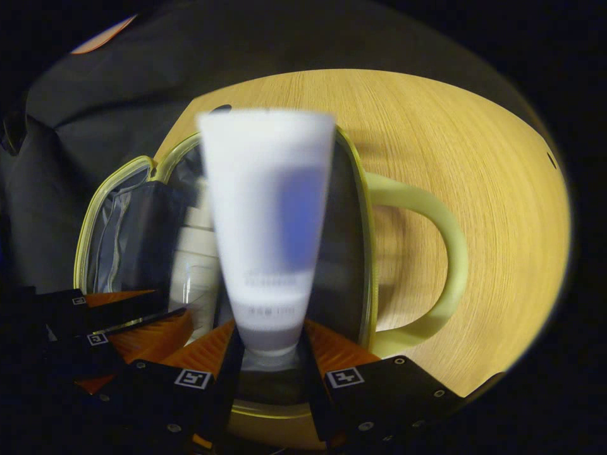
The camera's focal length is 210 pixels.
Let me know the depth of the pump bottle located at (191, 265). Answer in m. 0.165 m.
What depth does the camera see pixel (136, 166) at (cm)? 19.4 cm.
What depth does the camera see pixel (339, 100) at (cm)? 26.0 cm.
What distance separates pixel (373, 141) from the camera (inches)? 9.1 in.
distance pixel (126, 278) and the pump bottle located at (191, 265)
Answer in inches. 2.6 in.
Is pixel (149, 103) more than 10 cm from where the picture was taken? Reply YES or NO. YES.
